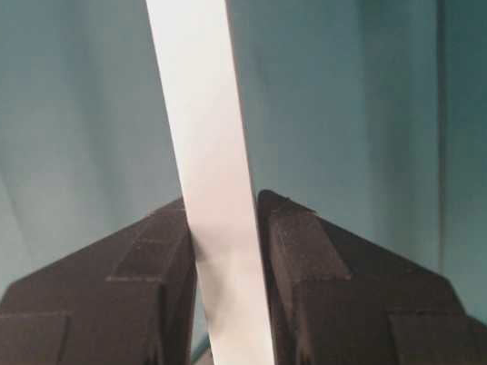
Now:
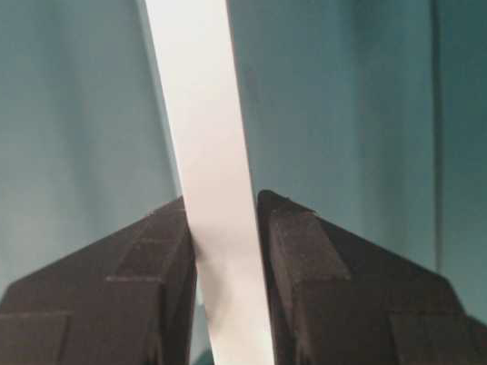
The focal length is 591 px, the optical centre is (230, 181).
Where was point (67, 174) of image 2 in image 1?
[86, 158]
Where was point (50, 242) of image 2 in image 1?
[68, 224]
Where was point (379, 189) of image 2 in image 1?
[385, 180]
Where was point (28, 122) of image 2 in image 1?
[51, 107]
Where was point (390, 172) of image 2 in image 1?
[396, 165]
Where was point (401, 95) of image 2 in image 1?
[408, 90]
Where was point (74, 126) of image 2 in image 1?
[95, 112]
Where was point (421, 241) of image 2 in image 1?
[425, 232]
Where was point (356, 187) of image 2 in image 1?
[363, 178]
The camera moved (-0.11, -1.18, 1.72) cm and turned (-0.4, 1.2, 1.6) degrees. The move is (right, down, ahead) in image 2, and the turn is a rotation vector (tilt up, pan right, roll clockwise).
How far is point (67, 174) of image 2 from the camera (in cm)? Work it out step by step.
In image 1: (86, 158)
Lens distortion: small
With the camera's turn undone = (86, 158) rotated by (0.4, -1.2, -1.6) degrees = (72, 158)
Disparity in y = 158 - 174 = -16 px
Pixels from centre = 158 - 181 = -23 px
Depth = (focal length · move down - pixels from centre · move ahead) / disparity = (591 · (-1.18) - (-23) · 1.72) / (-16) = (-697.38 - (-39.56)) / (-16) = -657.82 / (-16) = 41.1 cm
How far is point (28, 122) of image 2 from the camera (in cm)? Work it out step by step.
In image 1: (51, 107)
Lens distortion: small
With the camera's turn undone = (51, 107) rotated by (0.4, -1.2, -1.6) degrees = (35, 108)
Disparity in y = 108 - 122 = -14 px
Pixels from centre = 108 - 181 = -73 px
Depth = (focal length · move down - pixels from centre · move ahead) / disparity = (591 · (-1.18) - (-73) · 1.72) / (-14) = (-697.38 - (-125.56)) / (-14) = -571.82 / (-14) = 40.8 cm
